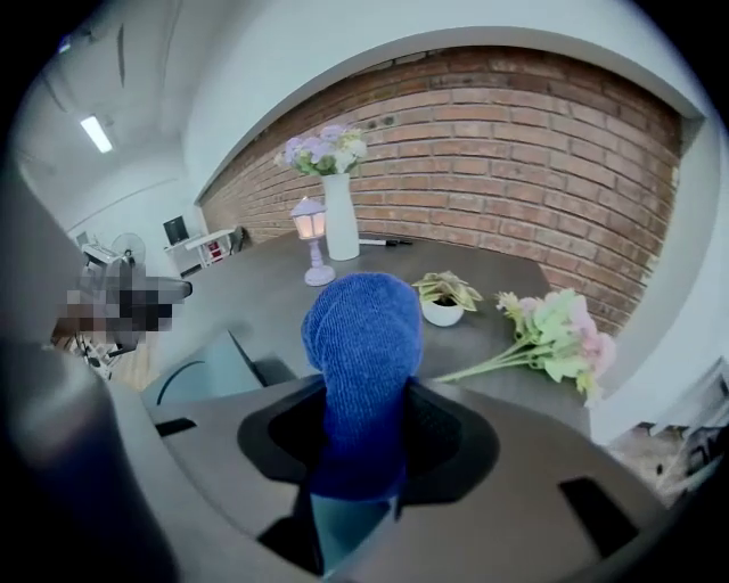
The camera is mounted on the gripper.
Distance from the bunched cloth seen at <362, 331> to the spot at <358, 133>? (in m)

0.484

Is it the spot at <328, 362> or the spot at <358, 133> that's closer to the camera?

spot at <328, 362>

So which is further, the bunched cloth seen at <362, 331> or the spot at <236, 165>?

spot at <236, 165>

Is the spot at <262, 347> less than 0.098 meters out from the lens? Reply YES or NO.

NO

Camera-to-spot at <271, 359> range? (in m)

0.221

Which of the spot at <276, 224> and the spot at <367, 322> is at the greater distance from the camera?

spot at <276, 224>

